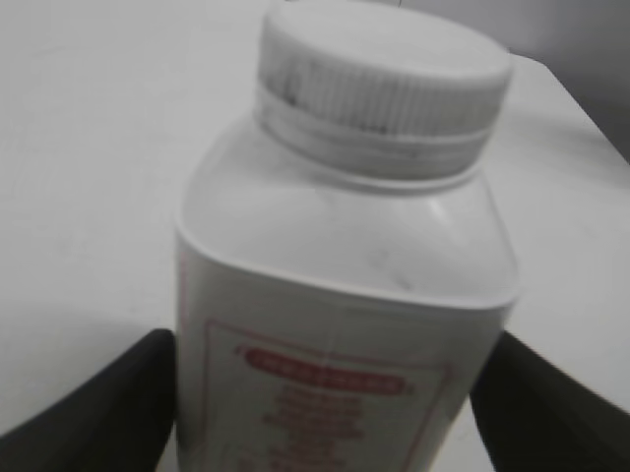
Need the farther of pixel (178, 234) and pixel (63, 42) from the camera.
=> Pixel (63, 42)
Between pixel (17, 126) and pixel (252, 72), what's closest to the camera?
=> Pixel (17, 126)
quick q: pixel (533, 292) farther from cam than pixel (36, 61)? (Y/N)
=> N
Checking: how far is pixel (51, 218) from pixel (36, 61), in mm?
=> 167 mm
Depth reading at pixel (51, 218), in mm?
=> 201 mm
